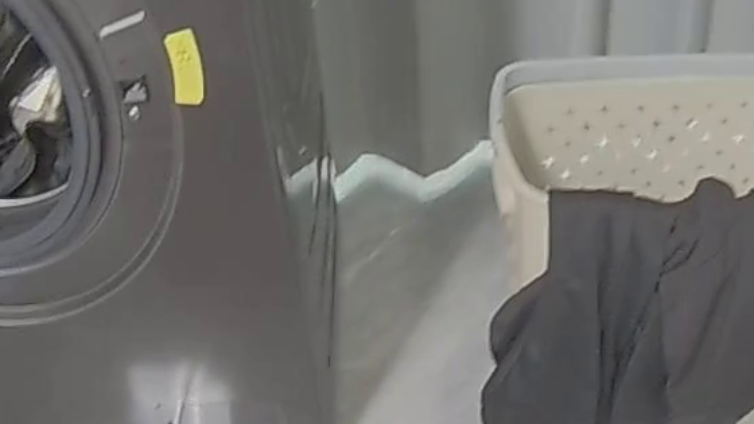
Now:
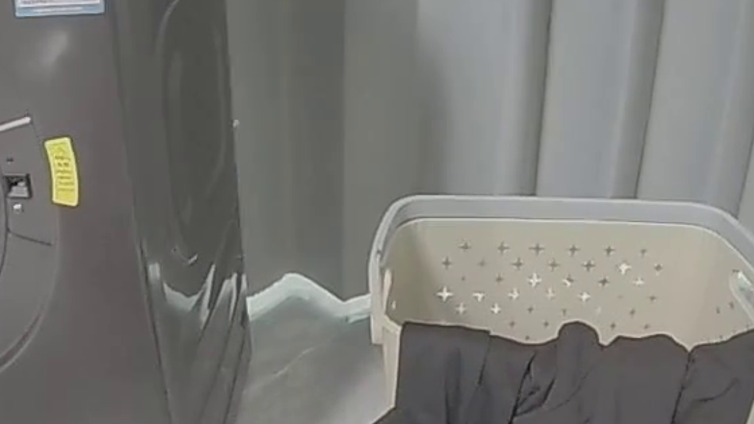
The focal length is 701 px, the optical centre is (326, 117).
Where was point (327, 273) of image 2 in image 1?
[407, 151]
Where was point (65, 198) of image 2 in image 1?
[188, 95]
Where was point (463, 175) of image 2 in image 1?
[541, 43]
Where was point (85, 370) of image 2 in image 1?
[215, 273]
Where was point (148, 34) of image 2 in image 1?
out of view
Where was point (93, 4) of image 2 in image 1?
out of view
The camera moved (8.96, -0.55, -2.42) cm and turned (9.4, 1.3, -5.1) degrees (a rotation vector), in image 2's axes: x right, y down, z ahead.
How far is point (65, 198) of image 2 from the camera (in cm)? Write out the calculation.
Match in image 1: (188, 95)
Lens distortion: too large to triangulate
Depth: about 52.5 cm
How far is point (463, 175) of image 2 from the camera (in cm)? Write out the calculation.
Match in image 1: (541, 43)
Lens distortion: small
With the camera's turn undone = (541, 43) rotated by (-9.4, -1.3, 5.1) degrees = (524, 177)
Parallax in x = 524 - 463 = 61 px
Pixels from centre = 524 - 326 = 198 px
Depth = (focal length * move right - pixels from centre * move ahead) / parallax = (701 * 8.96 - 198 * (-2.42)) / 61 = (6280.96 - (-479.16)) / 61 = 6760.12 / 61 = 110.8 cm
